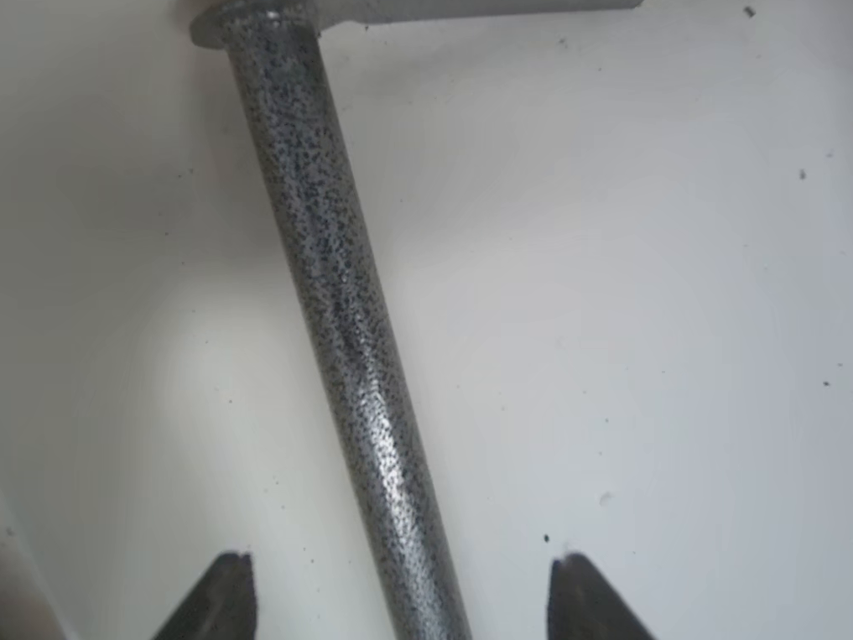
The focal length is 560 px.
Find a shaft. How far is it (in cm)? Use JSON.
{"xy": [274, 52], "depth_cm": 13.1}
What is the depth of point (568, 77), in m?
0.17
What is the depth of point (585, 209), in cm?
17.3
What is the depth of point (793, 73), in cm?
17.7
